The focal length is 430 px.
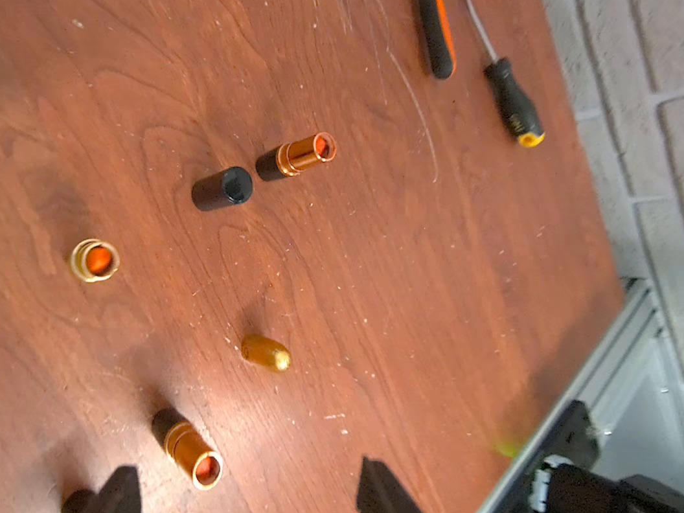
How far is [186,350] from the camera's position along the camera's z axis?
26.5 centimetres

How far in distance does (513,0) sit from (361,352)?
0.386 metres

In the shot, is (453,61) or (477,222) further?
(477,222)

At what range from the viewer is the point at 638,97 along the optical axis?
568mm

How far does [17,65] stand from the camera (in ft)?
0.656

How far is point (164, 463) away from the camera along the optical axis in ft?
0.841

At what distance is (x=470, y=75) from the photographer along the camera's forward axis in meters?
0.447

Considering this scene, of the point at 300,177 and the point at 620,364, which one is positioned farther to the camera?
the point at 620,364

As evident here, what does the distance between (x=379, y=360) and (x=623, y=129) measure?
0.436 meters

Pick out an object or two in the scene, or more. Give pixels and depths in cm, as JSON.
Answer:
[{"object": "screwdriver", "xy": [510, 100], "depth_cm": 46.4}]

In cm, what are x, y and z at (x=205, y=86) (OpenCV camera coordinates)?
(-9.0, -10.4, 27.0)

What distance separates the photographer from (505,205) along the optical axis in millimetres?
485

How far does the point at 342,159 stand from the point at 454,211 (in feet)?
0.450

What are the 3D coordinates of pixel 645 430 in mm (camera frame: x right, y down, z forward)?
(381, 208, 670)

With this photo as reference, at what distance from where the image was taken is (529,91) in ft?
1.670

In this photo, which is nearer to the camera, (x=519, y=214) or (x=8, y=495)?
(x=8, y=495)

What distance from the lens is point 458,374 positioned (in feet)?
1.431

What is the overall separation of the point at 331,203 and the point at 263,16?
0.136 m
